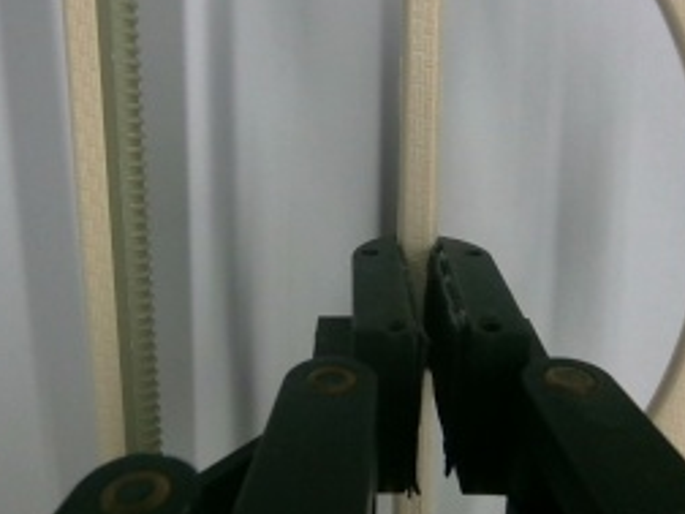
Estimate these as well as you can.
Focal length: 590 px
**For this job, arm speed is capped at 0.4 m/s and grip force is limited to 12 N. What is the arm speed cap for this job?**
The arm speed is capped at 0.4 m/s.

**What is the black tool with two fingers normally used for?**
Grasping and holding things

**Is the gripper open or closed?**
Closed on a thin bar

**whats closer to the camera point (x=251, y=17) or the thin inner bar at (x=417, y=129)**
The thin inner bar at (x=417, y=129)

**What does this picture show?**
A black two-fingered gripper holds a thin, pale upright bar in front of a whitish-grey draped background, with a toothed strip beside another pale bar on the left and a curved pale piece on the right.

